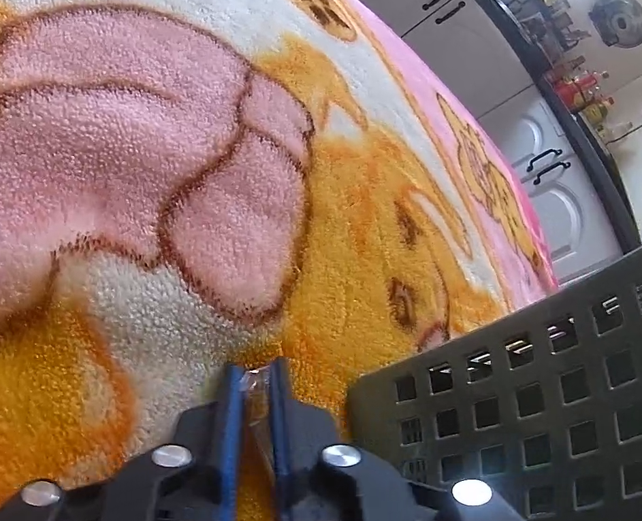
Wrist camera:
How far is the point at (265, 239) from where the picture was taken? The point at (265, 239) is at a depth of 14.7 cm.
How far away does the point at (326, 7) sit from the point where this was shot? Relative to the camera, the point at (326, 7) sits at a depth of 31.5 cm.
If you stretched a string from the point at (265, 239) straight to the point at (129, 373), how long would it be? The straight-line distance between the point at (265, 239) and the point at (129, 373) is 7.0 cm.
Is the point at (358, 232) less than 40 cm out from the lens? Yes
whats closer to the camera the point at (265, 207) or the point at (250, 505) When the point at (265, 207) and the point at (250, 505) are compared by distance to the camera, the closer is the point at (250, 505).
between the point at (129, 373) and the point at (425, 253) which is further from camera Of the point at (129, 373) and the point at (425, 253), the more distant from the viewpoint is the point at (425, 253).
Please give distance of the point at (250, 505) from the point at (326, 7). The direct distance between the point at (250, 505) and the point at (326, 7) works out to 35.8 cm.
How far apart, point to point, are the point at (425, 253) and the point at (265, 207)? The actual distance between the point at (425, 253) and the point at (265, 207) is close to 11.7 cm.
